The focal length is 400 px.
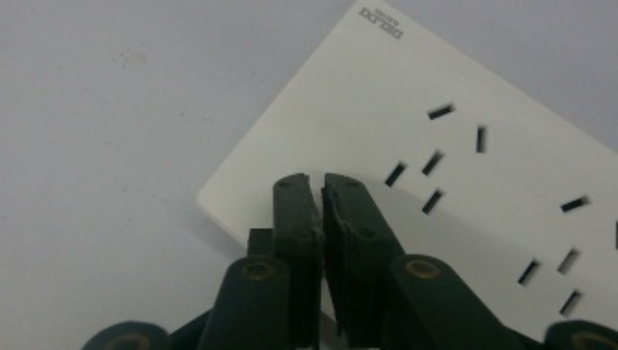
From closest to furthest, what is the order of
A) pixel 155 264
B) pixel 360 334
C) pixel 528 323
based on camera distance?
pixel 360 334
pixel 528 323
pixel 155 264

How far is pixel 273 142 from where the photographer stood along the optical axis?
0.384 ft

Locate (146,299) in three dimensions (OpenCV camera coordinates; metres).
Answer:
(-0.056, 0.043, 0.133)

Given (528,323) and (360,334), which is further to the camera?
(528,323)

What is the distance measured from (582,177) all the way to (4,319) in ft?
0.620

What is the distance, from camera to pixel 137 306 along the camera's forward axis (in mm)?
132

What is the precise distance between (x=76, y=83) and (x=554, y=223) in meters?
0.166

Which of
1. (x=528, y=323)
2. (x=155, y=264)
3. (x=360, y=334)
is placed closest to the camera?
(x=360, y=334)

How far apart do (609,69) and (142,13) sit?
6.71 inches

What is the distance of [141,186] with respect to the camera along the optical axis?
0.140m

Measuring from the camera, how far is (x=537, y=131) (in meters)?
0.118

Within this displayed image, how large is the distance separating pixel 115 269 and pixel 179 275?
0.92 inches

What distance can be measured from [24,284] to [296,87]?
11.7cm

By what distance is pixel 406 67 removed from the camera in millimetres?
121

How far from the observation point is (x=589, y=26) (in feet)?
0.492

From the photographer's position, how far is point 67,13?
152 mm

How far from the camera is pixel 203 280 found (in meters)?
0.134

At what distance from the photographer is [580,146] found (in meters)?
0.117

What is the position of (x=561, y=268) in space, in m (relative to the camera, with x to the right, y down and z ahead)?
(0.067, 0.025, 0.111)

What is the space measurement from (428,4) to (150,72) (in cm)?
10.6

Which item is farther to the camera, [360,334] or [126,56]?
[126,56]

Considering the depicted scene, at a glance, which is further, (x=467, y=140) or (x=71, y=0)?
(x=71, y=0)

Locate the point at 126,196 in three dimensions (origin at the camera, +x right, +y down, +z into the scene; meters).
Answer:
(-0.066, 0.008, 0.139)
